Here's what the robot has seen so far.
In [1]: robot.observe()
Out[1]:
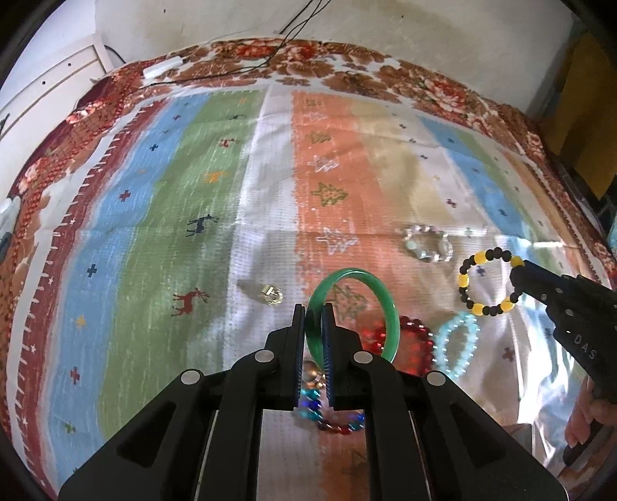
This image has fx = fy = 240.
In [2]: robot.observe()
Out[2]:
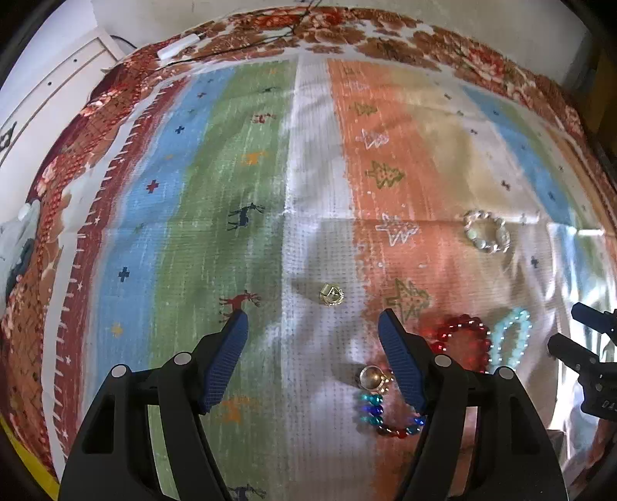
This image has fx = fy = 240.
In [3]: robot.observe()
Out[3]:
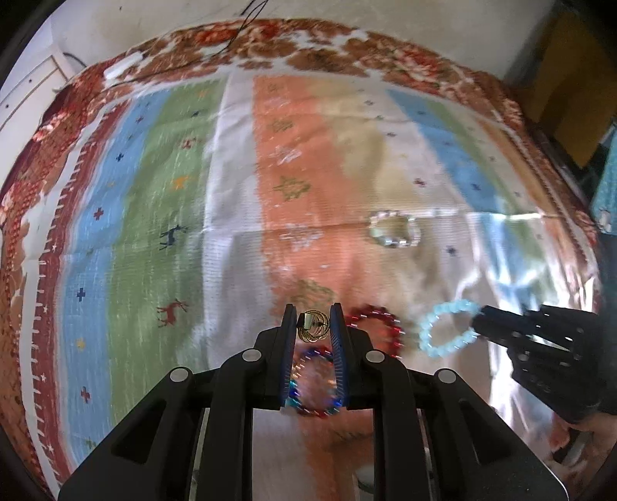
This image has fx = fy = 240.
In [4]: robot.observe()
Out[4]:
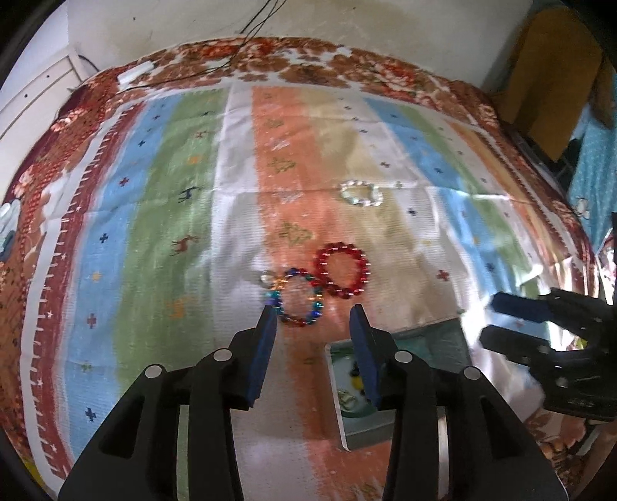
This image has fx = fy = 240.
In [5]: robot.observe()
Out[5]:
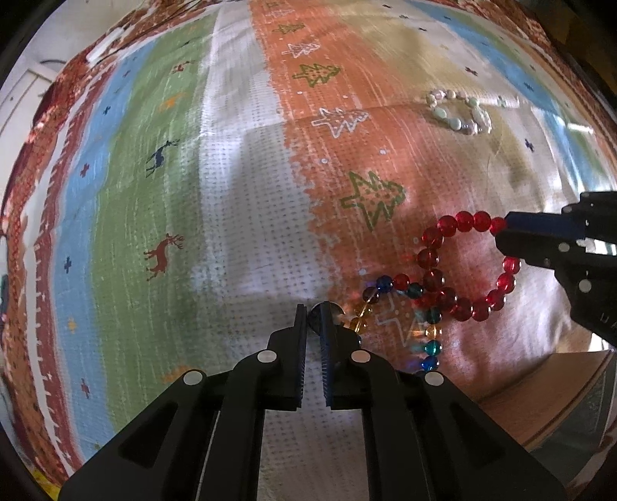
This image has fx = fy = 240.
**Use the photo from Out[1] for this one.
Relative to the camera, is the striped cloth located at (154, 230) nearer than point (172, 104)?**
Yep.

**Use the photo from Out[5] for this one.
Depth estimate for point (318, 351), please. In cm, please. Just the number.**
11.6

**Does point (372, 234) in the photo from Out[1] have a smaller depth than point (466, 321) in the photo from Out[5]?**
Nope.

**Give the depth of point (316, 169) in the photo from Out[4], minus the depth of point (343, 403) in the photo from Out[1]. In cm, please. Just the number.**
29.7

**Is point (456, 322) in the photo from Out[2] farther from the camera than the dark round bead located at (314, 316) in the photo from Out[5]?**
Yep.

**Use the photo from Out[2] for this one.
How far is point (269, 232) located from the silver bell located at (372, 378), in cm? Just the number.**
14.8

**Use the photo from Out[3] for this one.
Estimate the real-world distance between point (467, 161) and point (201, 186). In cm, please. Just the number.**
48.2

